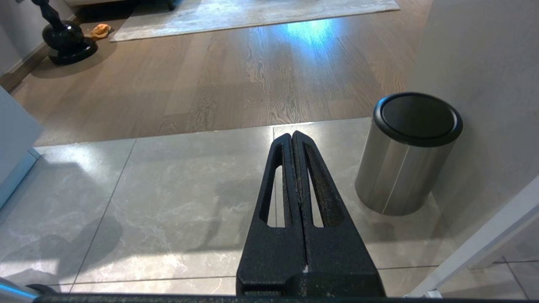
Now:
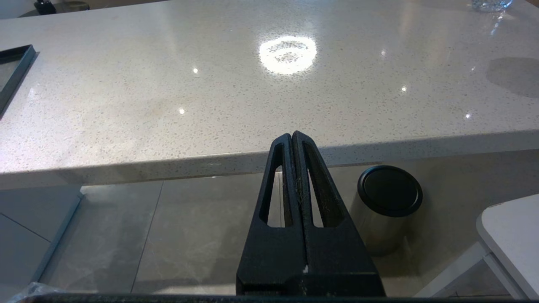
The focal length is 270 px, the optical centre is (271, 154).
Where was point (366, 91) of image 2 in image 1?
out of view
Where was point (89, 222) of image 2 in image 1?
[43, 183]
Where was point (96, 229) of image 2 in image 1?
[50, 191]
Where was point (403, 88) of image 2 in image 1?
out of view
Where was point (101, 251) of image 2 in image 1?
[53, 215]
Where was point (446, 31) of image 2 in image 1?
out of view
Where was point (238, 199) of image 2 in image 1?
[224, 155]
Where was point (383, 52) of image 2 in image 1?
out of view
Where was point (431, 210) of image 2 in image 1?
[474, 143]
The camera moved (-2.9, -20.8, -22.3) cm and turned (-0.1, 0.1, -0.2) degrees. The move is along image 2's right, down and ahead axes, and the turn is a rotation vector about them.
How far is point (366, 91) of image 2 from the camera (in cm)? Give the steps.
Same point in image 1: out of view, so can't triangulate
Depth ≈ 39.4 cm
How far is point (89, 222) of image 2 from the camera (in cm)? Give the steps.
Same point in image 1: (43, 183)
Lens distortion: small
Without the rotation = (43, 183) rotated by (0.1, -0.1, 0.2) degrees = (42, 182)
Disparity in x = 42 - 89 = -47 px
Pixels from centre = 42 - 271 = -229 px
Depth = (focal length * move right - pixels from centre * move ahead) / disparity = (270 * (-2.9) - (-229) * (-22.3)) / (-47) = (-783 - 5106.7) / (-47) = -5889.7 / (-47) = 125.3 cm
